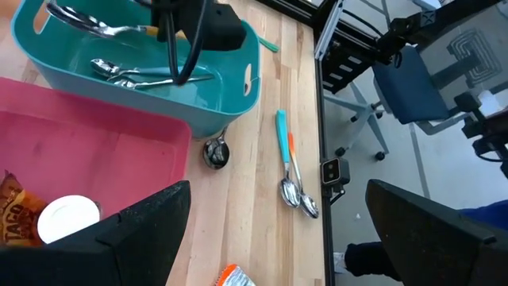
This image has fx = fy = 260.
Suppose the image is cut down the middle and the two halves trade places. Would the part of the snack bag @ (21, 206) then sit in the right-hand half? Yes
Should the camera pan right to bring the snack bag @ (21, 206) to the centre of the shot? No
